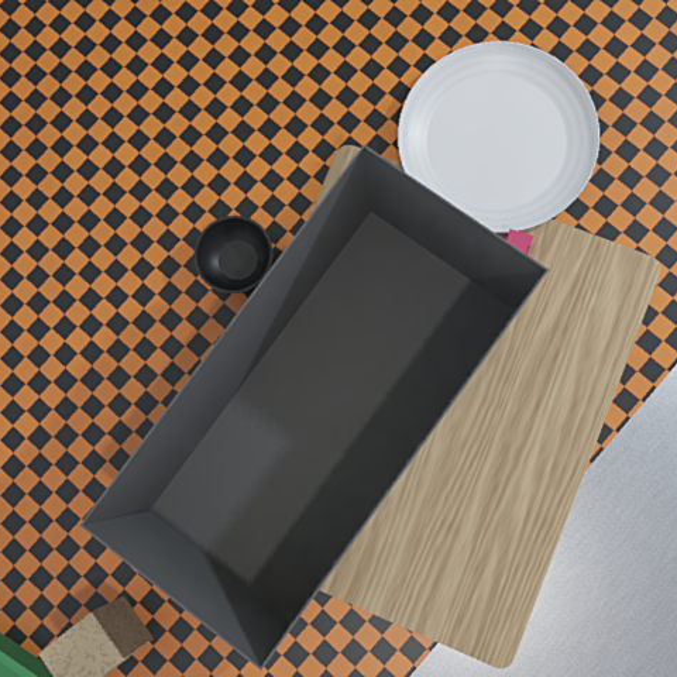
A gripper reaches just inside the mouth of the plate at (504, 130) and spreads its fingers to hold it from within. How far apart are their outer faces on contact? 207 millimeters
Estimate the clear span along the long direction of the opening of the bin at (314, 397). 392 millimeters
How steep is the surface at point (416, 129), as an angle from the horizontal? 23 deg
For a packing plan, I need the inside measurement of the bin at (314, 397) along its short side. 185 millimeters
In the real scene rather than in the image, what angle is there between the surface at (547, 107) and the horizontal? 1 deg
